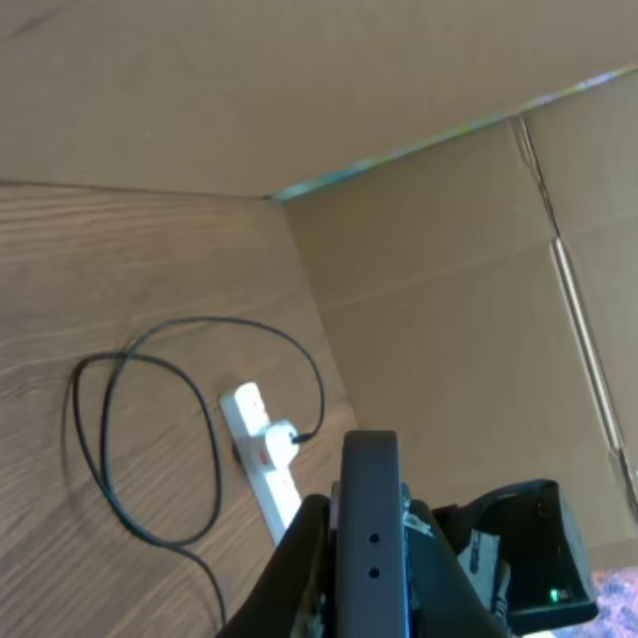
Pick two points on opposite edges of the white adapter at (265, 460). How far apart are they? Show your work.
Actual size ≈ 6.5 cm
Edge pixels: (246, 469), (296, 448)
Apparent size = sqrt((296 - 246)^2 + (469 - 448)^2) = 54 px
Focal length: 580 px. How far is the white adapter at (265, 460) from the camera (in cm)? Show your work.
Depth = focal length * actual size / apparent size = 580 * 6.5 / 54 = 69.8 cm
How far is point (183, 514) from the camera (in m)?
0.572
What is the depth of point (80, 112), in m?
0.411
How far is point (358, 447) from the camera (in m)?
0.093
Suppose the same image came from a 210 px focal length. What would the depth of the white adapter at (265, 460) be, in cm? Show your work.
Depth = focal length * actual size / apparent size = 210 * 6.5 / 54 = 25.3 cm
